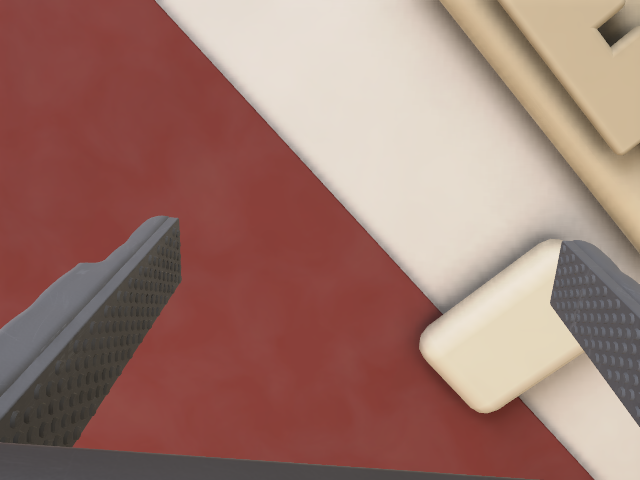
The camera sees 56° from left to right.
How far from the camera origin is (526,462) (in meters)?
0.405

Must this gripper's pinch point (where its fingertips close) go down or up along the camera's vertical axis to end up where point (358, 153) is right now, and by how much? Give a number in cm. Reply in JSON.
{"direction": "up", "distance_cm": 5.7}

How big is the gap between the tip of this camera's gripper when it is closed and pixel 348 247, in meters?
0.153

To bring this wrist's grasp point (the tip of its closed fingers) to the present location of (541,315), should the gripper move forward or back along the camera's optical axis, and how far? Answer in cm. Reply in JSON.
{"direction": "forward", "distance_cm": 13.5}

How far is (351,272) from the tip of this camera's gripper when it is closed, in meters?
0.158

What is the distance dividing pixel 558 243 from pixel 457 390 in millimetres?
107

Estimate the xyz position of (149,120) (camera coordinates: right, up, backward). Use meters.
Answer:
(-0.097, 0.068, -0.341)

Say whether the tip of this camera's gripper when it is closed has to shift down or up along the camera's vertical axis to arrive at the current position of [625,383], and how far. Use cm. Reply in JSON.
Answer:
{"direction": "down", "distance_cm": 2.9}

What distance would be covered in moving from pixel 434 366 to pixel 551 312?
0.245 ft

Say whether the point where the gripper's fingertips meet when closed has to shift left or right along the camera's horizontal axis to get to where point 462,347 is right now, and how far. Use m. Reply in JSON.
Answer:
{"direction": "right", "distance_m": 0.067}

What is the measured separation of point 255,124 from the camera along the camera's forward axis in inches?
13.33

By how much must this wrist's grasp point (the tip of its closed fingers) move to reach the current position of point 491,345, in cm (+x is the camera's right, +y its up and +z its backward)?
(8.4, -5.4, -14.3)

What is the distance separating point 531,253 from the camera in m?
0.344

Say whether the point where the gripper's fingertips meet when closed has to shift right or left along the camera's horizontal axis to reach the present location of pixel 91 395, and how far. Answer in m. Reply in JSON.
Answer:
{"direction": "left", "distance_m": 0.068}

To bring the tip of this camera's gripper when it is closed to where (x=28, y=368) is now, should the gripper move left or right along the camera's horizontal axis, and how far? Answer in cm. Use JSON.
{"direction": "left", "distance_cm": 7.1}

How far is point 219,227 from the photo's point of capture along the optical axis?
0.360 metres

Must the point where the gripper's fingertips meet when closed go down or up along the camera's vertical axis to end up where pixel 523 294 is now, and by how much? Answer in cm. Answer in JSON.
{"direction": "down", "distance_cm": 2.4}

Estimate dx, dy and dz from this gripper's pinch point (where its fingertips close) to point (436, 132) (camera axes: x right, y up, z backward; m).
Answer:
(0.050, 0.068, -0.131)

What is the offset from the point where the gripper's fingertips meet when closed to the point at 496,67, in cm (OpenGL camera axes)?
(7.5, 9.6, -10.1)

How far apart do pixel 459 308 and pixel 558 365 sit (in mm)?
67
